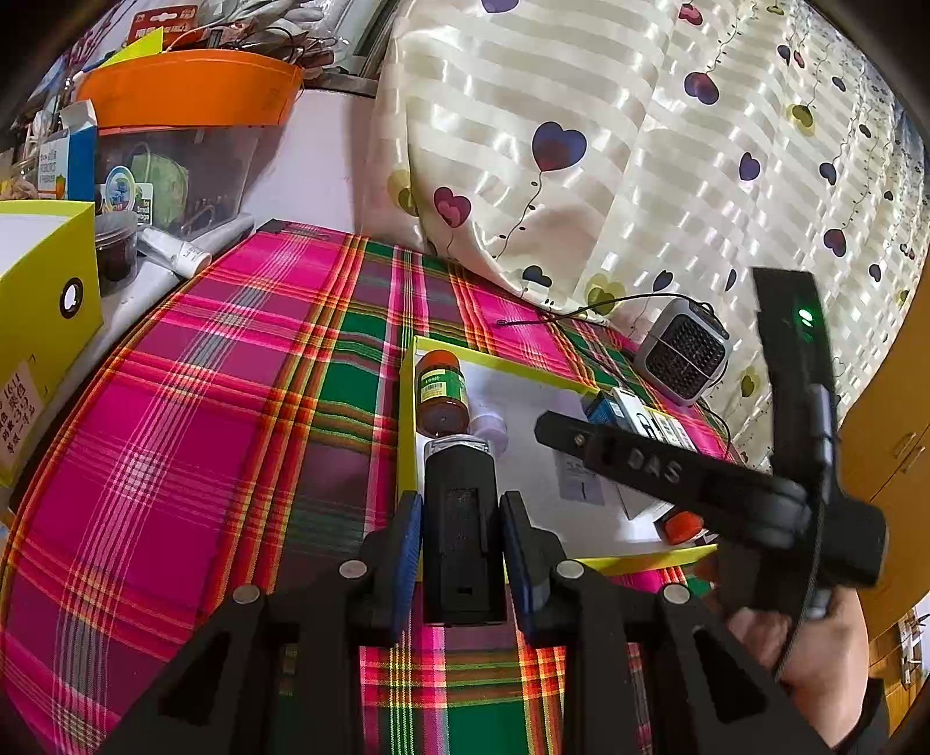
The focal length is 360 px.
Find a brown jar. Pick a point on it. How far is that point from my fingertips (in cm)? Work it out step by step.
Where the fingertips would meet: pixel (460, 500), depth ≈ 13.1 cm
Brown jar: pixel (440, 384), depth ≈ 20.6 cm
Forward = object depth - fingertip depth = 20.6 - 13.1 = 7.5 cm
Right of the fingertips ≈ -1.1 cm
Down from the fingertips ≈ -4.9 cm
Total distance = sqrt(forward^2 + right^2 + down^2) = sqrt(7.5^2 + (-1.1)^2 + (-4.9)^2) = 9.0 cm
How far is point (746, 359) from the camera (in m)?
0.612
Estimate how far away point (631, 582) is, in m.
0.193
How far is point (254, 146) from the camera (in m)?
0.299
